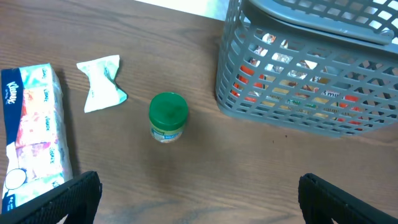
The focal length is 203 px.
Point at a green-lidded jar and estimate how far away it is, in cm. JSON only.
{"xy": [169, 115], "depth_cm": 33.6}
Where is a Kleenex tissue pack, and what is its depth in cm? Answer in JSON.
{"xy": [31, 134], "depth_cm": 30.5}
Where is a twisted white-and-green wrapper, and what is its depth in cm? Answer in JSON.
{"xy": [103, 84], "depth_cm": 38.3}
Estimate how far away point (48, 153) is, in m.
0.297
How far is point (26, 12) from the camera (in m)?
0.495
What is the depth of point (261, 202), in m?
0.374
